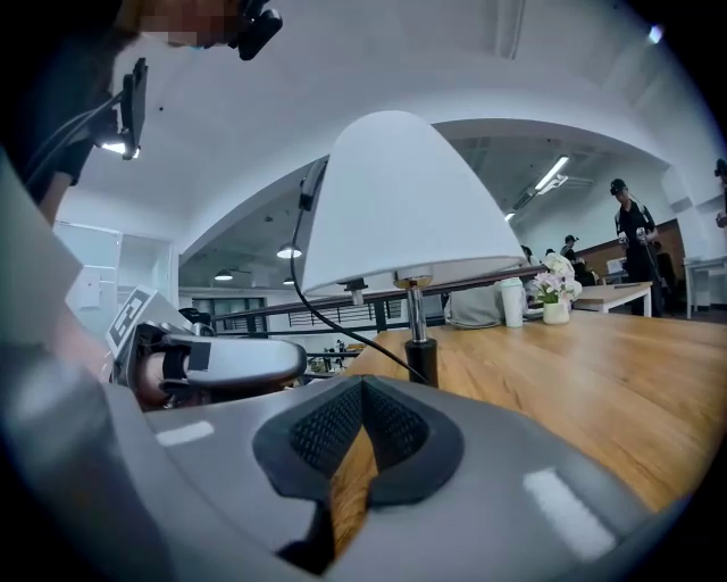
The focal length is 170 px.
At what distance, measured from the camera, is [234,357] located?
0.282 ft

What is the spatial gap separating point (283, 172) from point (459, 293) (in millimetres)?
1660

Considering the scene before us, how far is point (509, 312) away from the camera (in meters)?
0.54

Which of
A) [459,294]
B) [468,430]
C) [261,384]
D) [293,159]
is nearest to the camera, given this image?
[468,430]

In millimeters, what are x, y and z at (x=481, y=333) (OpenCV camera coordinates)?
(429, 162, 549)

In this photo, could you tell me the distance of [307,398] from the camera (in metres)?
0.07

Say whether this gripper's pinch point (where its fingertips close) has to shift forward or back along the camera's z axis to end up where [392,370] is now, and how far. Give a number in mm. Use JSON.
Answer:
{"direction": "forward", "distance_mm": 295}

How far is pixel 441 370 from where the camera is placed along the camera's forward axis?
0.36m

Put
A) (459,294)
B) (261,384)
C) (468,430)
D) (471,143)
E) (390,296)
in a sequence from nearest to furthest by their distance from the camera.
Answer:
(468,430) < (261,384) < (459,294) < (390,296) < (471,143)

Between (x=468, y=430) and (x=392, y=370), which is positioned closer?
(x=468, y=430)

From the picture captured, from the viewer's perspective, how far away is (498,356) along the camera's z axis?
1.132ft

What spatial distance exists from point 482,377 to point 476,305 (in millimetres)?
449

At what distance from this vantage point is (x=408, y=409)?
0.214 ft

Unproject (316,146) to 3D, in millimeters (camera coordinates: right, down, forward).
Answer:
(-402, -1214, 1180)

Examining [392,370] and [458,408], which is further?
[392,370]

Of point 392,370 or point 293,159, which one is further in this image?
point 293,159

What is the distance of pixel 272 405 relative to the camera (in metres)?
0.06

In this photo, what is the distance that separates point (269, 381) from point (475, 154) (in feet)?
10.91

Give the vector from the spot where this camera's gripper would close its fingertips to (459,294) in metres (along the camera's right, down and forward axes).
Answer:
(0.426, -0.029, 0.591)

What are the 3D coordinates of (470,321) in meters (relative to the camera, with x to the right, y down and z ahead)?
(0.443, 0.131, 0.640)

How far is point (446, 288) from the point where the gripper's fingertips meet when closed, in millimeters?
811

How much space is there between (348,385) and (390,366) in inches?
14.96

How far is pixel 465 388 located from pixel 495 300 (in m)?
0.52

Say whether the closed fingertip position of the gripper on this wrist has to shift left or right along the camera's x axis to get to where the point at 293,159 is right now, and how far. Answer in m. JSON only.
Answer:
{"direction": "left", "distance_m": 0.615}

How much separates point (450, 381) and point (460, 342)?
10.12 inches

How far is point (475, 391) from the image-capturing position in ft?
0.80

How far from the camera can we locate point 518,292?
514 millimetres
